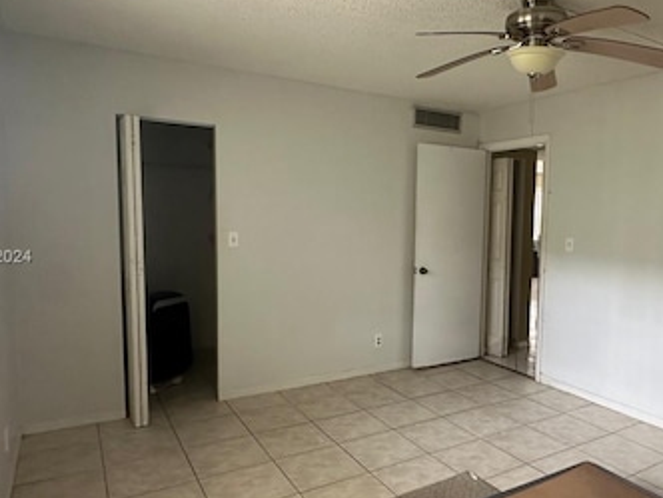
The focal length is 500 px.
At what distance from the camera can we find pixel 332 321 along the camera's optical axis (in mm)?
4320

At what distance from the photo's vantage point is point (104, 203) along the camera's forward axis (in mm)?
3584

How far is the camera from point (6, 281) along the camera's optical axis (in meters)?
3.23

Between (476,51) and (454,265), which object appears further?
(454,265)

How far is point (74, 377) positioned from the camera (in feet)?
11.8

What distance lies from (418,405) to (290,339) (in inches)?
45.5

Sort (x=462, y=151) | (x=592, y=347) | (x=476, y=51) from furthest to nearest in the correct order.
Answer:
(x=462, y=151)
(x=592, y=347)
(x=476, y=51)

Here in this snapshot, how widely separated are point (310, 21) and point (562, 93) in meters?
2.23

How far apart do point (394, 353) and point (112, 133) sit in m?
2.82

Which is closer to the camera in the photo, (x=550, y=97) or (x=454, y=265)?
(x=550, y=97)

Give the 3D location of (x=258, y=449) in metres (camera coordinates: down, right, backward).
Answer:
(1.21, -0.40, -3.15)

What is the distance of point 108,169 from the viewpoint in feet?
11.7

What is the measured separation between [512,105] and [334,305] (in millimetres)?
2394

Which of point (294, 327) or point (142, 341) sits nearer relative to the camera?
point (142, 341)

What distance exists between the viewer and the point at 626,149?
11.1ft

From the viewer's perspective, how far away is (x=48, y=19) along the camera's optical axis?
3.06 metres

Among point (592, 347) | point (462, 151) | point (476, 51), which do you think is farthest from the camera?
point (462, 151)

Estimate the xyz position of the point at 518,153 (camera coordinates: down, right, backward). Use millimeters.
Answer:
(-972, 1937, -4866)

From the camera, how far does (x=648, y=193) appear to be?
3238 millimetres

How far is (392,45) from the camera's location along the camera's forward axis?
301cm

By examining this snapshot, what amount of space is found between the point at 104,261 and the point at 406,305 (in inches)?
95.8

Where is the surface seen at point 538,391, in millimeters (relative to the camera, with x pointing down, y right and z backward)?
(1179, 1745, -3915)

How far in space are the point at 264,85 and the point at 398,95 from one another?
113 centimetres
